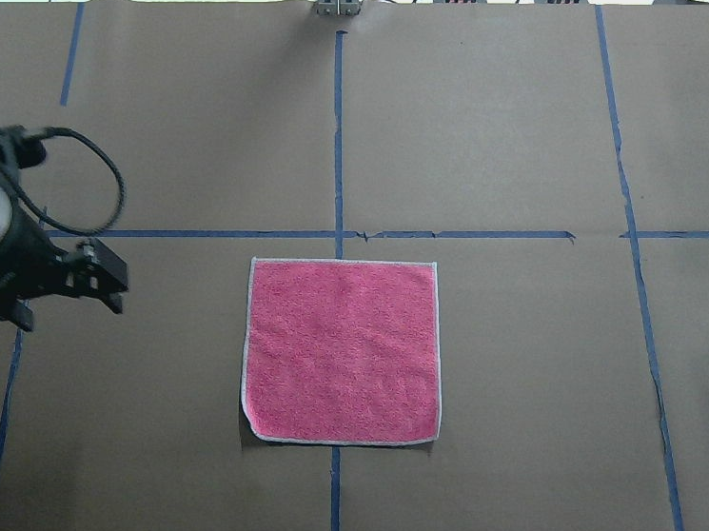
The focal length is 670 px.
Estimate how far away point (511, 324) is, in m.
0.853
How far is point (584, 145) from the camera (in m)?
0.946
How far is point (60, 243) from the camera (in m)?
0.890
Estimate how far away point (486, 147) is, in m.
0.946
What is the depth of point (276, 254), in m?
0.886
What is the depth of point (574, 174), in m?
0.934
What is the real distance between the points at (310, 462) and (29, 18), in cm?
80.9
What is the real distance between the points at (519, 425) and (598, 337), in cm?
15.9
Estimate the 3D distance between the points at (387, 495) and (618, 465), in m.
0.277
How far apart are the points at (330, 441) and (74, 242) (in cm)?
43.6
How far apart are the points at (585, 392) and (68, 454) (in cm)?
63.0
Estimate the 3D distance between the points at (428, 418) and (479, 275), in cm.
20.7
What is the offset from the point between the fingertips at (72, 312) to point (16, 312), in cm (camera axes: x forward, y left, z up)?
-2.4, 4.4, 0.0
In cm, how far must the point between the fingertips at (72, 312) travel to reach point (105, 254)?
10.7
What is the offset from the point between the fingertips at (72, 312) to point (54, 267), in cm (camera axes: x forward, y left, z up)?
-9.9, -2.6, 3.8
